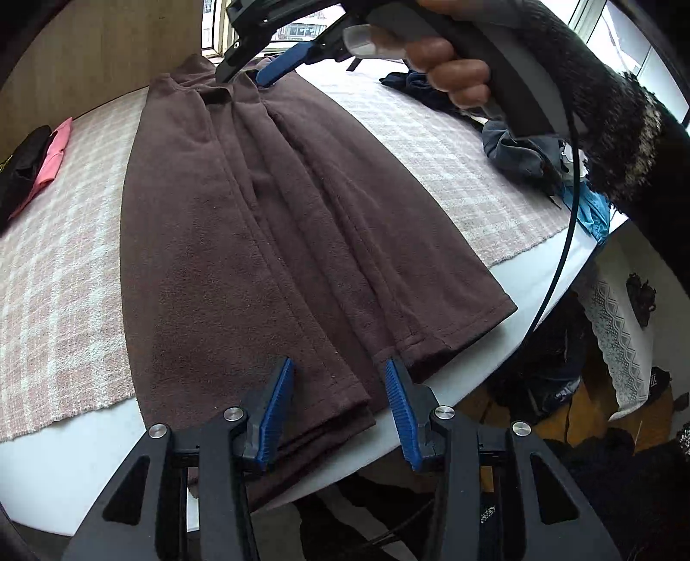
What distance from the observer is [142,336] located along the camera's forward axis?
109 millimetres

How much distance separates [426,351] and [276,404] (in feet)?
0.288

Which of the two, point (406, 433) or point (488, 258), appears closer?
point (406, 433)

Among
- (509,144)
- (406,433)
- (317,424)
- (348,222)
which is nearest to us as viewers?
(406,433)

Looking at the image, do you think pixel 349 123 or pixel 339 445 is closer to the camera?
pixel 339 445

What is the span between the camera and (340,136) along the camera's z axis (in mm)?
217

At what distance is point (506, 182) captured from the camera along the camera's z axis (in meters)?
0.311

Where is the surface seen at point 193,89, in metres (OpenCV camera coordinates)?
(-0.180, -0.245, 0.212)

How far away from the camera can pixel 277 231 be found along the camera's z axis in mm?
170

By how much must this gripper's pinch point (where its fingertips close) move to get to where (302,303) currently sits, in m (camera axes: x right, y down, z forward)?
(-0.021, -0.029, 0.010)

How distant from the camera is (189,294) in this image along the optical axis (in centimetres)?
12.5

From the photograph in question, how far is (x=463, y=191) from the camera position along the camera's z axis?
26.0cm

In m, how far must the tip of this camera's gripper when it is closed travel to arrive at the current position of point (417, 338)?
0.045

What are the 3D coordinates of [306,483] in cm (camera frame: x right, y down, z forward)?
(-1.8, 9.6, 10.8)

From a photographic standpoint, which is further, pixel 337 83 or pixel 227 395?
pixel 337 83

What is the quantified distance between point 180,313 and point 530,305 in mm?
275

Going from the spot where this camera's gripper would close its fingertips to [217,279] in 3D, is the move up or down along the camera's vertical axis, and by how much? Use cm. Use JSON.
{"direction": "up", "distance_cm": 4.2}

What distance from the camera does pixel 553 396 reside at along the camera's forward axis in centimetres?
58.2

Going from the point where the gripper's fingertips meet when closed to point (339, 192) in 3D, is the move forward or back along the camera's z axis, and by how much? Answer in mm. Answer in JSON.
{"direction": "forward", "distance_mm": 50}

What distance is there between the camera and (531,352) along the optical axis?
2.084ft

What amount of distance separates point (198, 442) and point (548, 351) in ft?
2.827

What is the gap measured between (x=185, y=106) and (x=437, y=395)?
35.7 centimetres

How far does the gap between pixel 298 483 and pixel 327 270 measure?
0.123 metres

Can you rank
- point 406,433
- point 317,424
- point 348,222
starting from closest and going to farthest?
point 406,433 < point 317,424 < point 348,222

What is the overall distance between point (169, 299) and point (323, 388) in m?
0.093

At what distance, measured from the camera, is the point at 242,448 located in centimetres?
6.7

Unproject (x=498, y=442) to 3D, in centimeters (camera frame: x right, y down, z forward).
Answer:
(5.2, 4.9, 6.6)
